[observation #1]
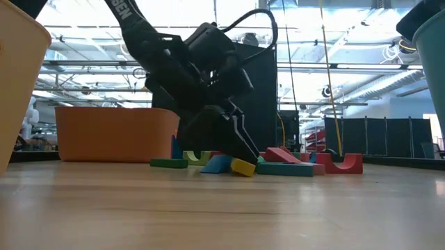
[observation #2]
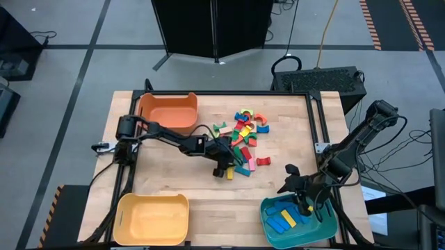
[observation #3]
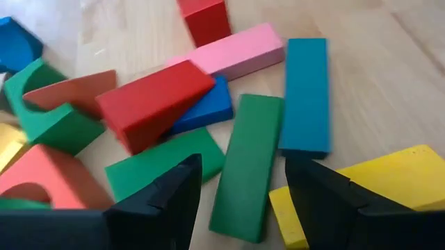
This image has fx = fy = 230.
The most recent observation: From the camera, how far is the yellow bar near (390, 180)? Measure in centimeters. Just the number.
9.7
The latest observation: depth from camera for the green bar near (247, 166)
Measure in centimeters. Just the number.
11.2
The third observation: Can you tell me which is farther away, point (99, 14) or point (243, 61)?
point (99, 14)
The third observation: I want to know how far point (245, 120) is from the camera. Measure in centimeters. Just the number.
12.2
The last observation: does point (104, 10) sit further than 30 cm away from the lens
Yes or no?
No
